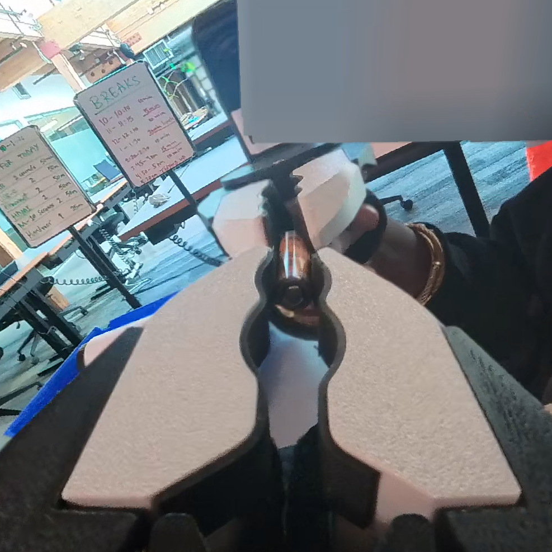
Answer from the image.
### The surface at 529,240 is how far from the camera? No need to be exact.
Estimated at 14 in.

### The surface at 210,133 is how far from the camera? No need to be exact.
Estimated at 107 in.

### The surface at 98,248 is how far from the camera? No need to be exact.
Estimated at 176 in.

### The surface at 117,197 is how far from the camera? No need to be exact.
Estimated at 184 in.

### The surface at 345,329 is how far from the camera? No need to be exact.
Estimated at 4 in.

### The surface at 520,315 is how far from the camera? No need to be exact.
Estimated at 13 in.

